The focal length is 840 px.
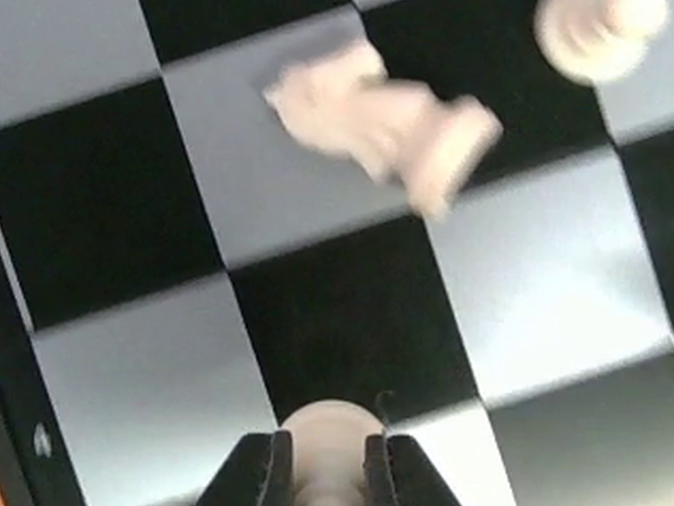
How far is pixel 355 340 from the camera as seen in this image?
13.2cm

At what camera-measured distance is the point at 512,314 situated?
0.431ft

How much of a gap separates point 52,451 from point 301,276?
0.048 m

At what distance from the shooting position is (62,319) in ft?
0.428

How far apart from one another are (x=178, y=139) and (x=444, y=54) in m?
0.043

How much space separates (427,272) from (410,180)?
20mm

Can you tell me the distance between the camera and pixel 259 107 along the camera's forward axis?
0.417 ft

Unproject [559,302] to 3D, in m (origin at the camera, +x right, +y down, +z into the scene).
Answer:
(0.035, 0.007, 0.131)

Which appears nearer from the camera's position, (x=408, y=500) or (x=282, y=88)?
(x=408, y=500)

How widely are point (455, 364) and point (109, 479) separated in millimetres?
57

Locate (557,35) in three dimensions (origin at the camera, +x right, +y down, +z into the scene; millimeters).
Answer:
(32, -32, 121)

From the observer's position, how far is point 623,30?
0.106 meters

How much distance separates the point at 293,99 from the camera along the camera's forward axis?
0.122 metres

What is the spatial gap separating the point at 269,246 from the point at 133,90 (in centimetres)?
3.2

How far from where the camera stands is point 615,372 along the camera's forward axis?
0.436 ft

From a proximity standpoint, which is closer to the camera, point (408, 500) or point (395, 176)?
point (408, 500)

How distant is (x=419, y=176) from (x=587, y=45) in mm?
32

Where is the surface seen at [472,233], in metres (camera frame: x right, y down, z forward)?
(0.021, -0.003, 0.130)

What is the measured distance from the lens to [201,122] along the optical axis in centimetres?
12.7

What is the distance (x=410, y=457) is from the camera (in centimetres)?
8.5

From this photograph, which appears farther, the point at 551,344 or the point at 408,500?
the point at 551,344
